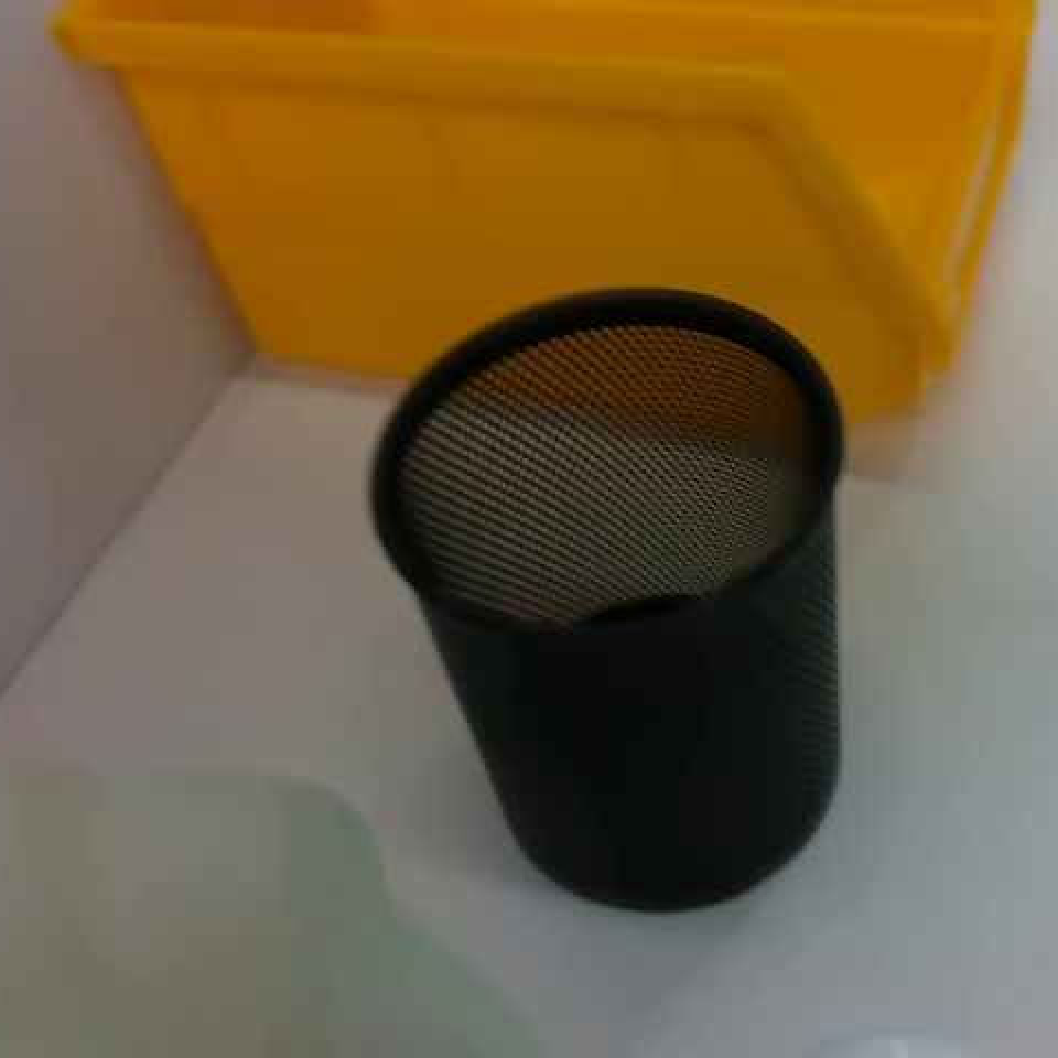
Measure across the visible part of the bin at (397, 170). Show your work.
Actual size ≈ 22.0 cm
Edges: (188, 209), (992, 209)
Size in pixels = 992 - 188 = 804 px
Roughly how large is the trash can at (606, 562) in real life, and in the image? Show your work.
Actual size ≈ 12.5 cm
Edges: (602, 899), (610, 293)
Size in pixels = √((610 - 602)² + (899 - 293)²) = 606 px
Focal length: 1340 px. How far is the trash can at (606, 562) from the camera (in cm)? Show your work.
Distance = focal length × actual size / size in pixels = 1340 × 12.5 / 606 = 27.6 cm
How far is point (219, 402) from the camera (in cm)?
40.7
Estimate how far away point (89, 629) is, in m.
0.355
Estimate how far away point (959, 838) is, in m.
0.288
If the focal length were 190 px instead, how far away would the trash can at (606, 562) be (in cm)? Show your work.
Distance = focal length × actual size / size in pixels = 190 × 12.5 / 606 = 3.9 cm
